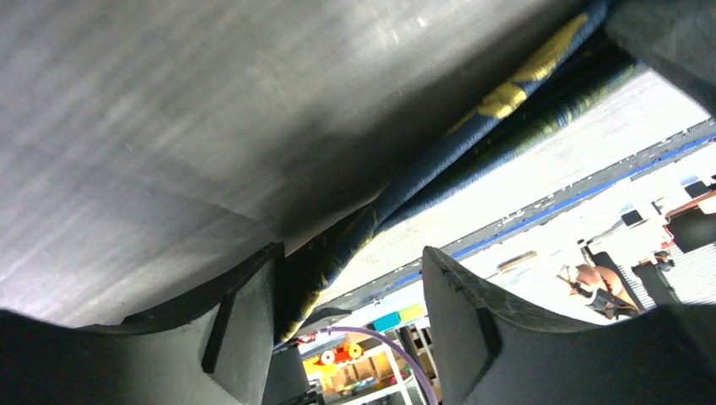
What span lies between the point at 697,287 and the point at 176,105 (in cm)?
186.0

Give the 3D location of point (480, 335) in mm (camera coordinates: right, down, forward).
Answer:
(25, 26, 73)

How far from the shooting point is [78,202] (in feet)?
0.275

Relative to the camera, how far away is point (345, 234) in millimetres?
136

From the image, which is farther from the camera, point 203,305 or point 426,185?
point 426,185

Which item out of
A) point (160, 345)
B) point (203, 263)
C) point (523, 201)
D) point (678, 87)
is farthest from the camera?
point (523, 201)

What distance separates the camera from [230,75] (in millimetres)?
68

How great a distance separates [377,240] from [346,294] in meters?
0.146

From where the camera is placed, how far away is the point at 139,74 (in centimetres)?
6.0

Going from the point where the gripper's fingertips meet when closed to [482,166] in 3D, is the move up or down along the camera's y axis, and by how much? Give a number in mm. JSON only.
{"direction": "up", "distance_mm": 30}

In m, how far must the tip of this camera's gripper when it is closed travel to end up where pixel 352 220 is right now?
0.015

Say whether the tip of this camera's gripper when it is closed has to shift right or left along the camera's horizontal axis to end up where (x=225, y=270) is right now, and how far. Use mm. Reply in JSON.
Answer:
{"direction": "left", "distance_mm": 57}

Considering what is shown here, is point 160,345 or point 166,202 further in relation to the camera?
point 166,202

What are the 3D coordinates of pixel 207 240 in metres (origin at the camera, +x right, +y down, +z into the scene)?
(-0.053, 0.013, 0.128)

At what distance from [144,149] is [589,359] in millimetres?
86

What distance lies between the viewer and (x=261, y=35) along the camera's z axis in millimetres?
62

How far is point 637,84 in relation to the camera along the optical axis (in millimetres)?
147

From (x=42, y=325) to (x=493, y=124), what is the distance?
103 mm

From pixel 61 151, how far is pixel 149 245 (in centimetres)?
5.3

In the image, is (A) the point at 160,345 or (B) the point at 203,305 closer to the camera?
(A) the point at 160,345

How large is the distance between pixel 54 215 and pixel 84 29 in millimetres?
54

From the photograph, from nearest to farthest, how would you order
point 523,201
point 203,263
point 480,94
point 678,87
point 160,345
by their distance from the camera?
point 160,345 < point 678,87 < point 480,94 < point 203,263 < point 523,201

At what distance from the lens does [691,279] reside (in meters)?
1.368

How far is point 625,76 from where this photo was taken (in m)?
0.101

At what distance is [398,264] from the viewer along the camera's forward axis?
0.317m

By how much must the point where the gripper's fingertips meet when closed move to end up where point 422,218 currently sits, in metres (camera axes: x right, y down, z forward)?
(0.040, -0.010, 0.061)

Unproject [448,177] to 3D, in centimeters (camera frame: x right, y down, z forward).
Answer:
(3.1, -0.9, 12.3)
